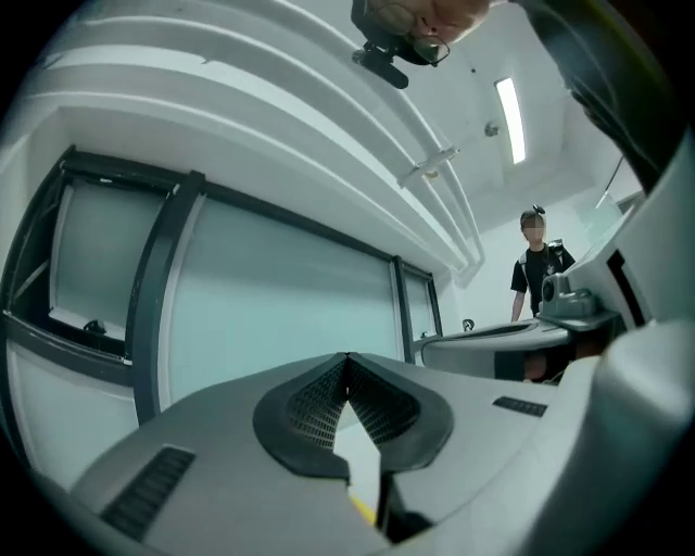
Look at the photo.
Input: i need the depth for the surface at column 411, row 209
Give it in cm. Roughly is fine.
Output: 119 cm
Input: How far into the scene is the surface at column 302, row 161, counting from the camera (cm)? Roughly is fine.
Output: 66 cm
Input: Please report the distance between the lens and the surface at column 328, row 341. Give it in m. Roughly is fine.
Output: 0.90 m
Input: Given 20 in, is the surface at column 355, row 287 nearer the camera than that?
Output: No
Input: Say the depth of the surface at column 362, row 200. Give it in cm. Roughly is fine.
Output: 92 cm
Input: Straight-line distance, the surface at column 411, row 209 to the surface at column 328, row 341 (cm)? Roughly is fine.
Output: 113 cm
